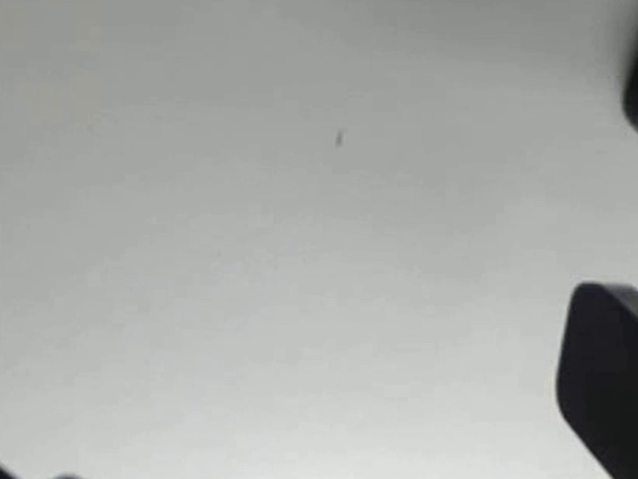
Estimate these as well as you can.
Depth of point (519, 193) from the viewer? In mm, please.
Approx. 189 mm

Of point (230, 295) and point (484, 436), which has the smaller depth?
Point (230, 295)

Estimate the distance from the camera to point (144, 400). In mm, please.
Approx. 194 mm

Quick check: how far is point (519, 193) from point (484, 436)? In mm, please.
Approx. 54 mm

What's the distance from my viewpoint to point (20, 314)? In mm, please.
Approx. 178 mm

